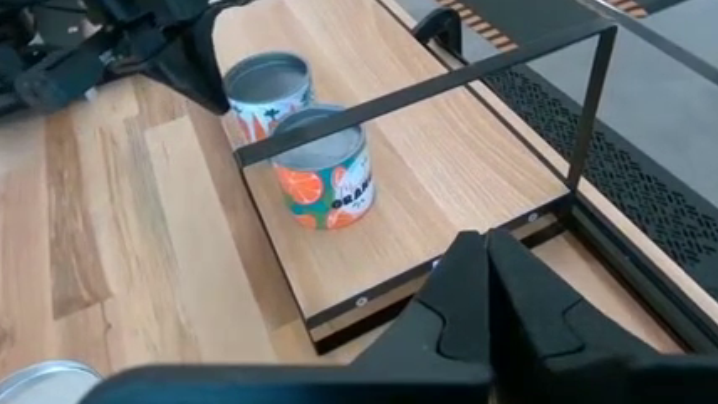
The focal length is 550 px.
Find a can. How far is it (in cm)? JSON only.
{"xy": [269, 79], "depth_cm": 40.4}
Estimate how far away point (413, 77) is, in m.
0.488
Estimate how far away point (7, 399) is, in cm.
24.4
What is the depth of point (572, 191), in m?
0.384
